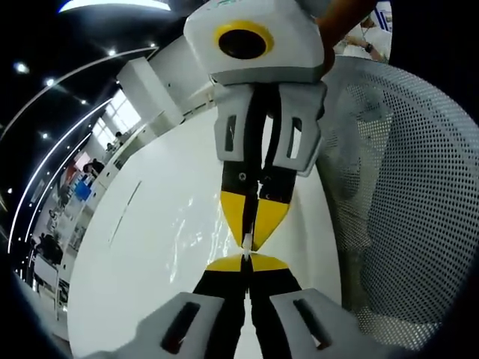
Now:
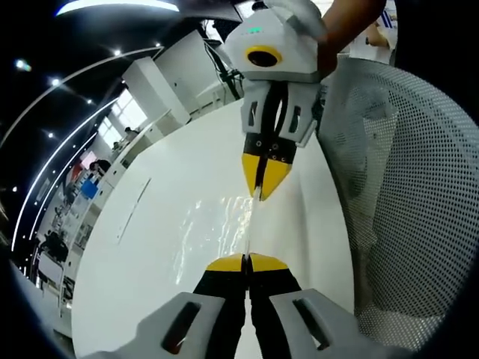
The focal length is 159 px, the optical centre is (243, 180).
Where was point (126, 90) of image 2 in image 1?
[120, 90]
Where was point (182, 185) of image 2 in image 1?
[173, 187]
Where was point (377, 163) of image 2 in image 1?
[370, 165]
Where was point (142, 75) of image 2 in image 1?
[136, 75]
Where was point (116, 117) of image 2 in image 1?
[110, 118]
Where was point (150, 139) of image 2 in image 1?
[143, 140]
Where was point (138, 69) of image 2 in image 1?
[133, 69]
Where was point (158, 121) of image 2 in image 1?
[151, 122]
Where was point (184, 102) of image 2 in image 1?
[178, 103]
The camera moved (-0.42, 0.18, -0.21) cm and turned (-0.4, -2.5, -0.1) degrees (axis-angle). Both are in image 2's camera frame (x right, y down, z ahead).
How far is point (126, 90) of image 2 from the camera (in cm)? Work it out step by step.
Match in image 1: (120, 90)
Lens distortion: too large to triangulate
Depth by eye ≈ 344.1 cm
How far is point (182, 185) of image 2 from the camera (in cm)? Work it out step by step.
Match in image 1: (173, 187)
Lens distortion: too large to triangulate
Depth by eye ≈ 39.7 cm
